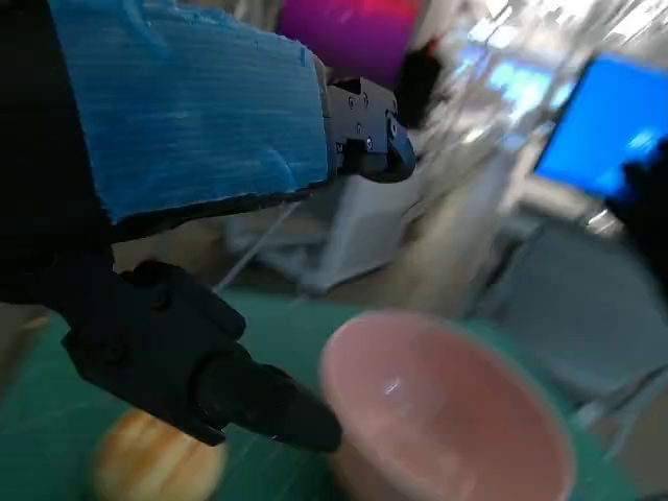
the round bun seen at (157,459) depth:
10 inches.
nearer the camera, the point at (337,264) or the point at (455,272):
The point at (337,264).
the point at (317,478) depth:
13 inches.
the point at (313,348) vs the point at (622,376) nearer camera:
The point at (313,348).
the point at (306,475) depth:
12 inches.
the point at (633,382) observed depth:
43 inches.
